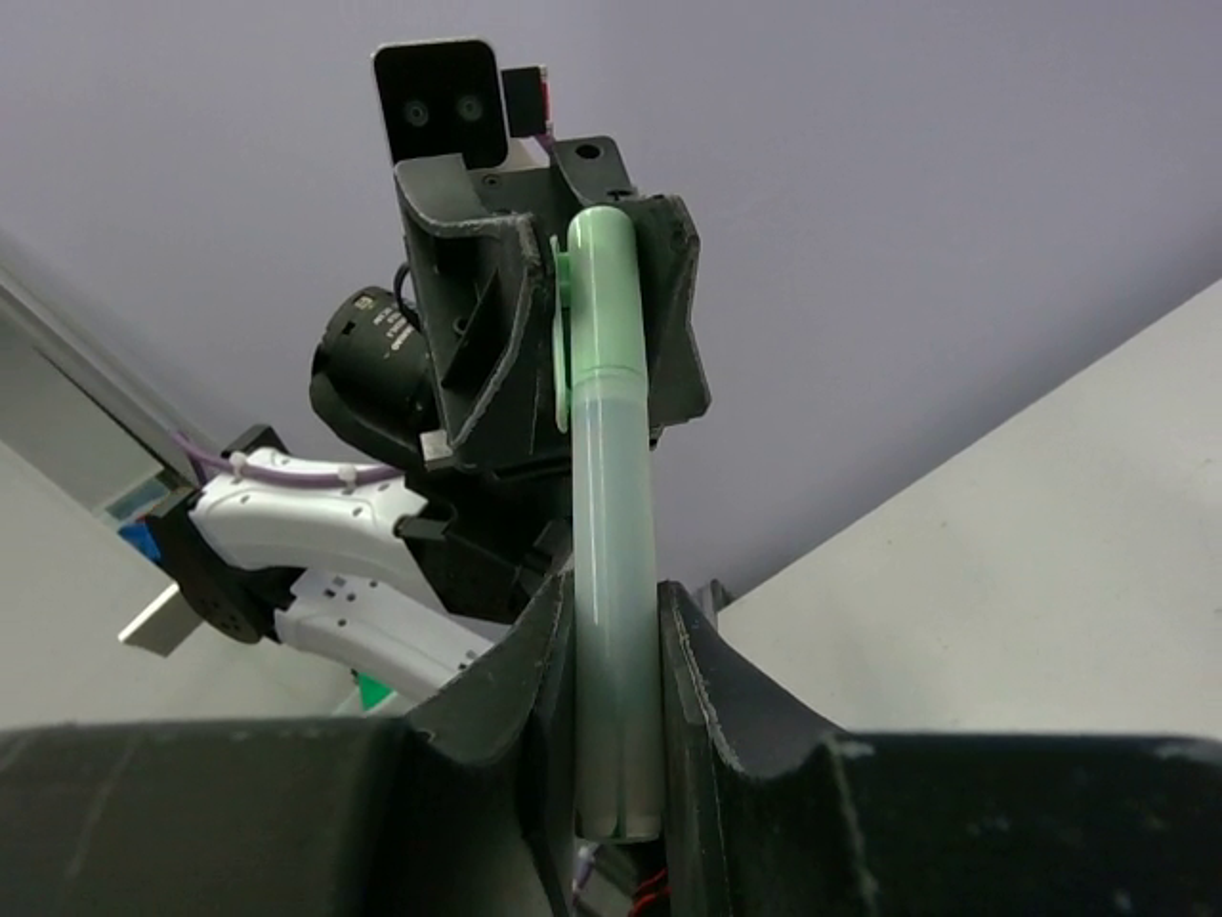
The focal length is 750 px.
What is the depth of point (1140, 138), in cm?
59.8
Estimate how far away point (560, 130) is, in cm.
61.8
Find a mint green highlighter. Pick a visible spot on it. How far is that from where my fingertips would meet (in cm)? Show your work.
Where the fingertips would meet: at (619, 561), depth ≈ 14.9 cm
Mint green highlighter: at (621, 784), depth ≈ 10.7 cm
Ahead = object depth - fingertip depth = 10.7 - 14.9 = -4.2 cm
Right of the fingertips ≈ 0.1 cm
Down from the fingertips ≈ 2.7 cm
Distance = √(ahead² + right² + down²) = √((-4.2)² + 0.1² + 2.7²) = 5.0 cm
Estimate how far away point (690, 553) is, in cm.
78.6
